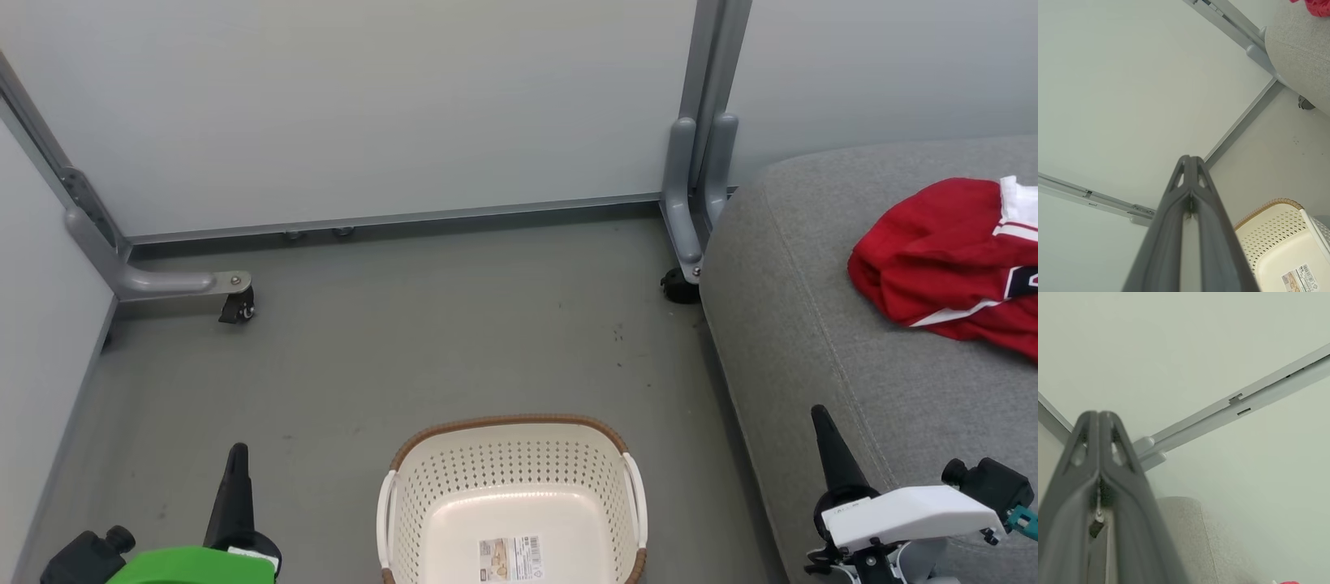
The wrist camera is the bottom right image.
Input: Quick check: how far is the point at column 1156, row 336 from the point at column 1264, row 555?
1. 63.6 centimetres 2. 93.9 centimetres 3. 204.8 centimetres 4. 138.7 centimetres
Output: 2
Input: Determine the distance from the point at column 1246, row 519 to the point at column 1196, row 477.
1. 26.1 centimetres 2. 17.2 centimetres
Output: 1
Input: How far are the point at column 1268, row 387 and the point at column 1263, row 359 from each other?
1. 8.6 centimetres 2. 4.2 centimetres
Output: 1
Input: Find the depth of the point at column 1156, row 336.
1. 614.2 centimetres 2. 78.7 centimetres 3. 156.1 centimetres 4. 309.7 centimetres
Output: 2
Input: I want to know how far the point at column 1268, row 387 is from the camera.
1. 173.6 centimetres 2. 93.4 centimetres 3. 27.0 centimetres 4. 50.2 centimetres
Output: 2
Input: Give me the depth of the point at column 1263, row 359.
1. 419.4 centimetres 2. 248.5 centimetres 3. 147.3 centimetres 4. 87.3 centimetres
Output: 4
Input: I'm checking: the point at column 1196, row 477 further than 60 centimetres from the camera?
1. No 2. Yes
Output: 2
